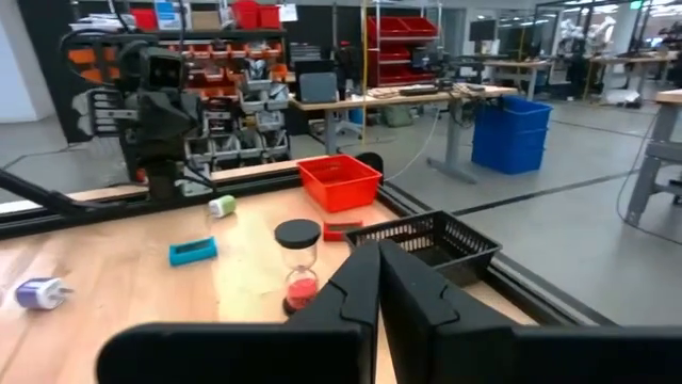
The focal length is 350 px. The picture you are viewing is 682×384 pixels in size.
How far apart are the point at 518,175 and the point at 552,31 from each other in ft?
10.290

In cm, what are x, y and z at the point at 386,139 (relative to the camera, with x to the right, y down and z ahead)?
(48.5, -60.2, 386.8)

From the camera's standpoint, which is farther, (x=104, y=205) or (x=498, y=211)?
(x=498, y=211)

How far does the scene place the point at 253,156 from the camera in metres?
2.103

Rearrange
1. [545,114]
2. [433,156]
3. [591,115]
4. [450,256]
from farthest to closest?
[591,115]
[433,156]
[545,114]
[450,256]

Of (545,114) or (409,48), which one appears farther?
(409,48)

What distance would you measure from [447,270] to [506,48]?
5049 millimetres

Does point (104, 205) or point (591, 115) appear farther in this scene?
point (591, 115)

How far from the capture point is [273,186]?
2.263 ft

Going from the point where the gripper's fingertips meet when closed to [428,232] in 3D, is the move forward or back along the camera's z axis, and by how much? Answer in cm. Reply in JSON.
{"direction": "forward", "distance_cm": 36.0}

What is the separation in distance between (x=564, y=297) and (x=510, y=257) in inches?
12.83

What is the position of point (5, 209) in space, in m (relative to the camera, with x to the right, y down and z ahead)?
(-0.588, 0.029, 0.597)

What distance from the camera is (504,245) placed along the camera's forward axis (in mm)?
1851

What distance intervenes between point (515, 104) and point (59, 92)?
3.871 m

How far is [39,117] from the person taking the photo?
3740 millimetres

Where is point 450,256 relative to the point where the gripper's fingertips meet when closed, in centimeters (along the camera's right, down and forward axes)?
(13.1, 6.5, 34.5)

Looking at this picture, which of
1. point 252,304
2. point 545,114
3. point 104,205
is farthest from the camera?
point 545,114

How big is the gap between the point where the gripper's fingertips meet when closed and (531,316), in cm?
32.5

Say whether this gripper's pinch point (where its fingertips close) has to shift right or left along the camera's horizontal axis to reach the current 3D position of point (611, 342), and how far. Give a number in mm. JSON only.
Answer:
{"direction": "right", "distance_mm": 17}

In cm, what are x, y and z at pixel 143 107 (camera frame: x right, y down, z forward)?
(-25.1, -10.8, 43.0)

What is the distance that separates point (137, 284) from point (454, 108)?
8.618 feet

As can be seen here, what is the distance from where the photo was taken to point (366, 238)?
1.429ft

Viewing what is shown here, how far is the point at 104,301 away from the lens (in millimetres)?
401

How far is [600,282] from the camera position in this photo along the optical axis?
154.7 cm

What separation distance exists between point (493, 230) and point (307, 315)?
7.063ft

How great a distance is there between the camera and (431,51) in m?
4.029

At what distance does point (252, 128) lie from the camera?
2163mm
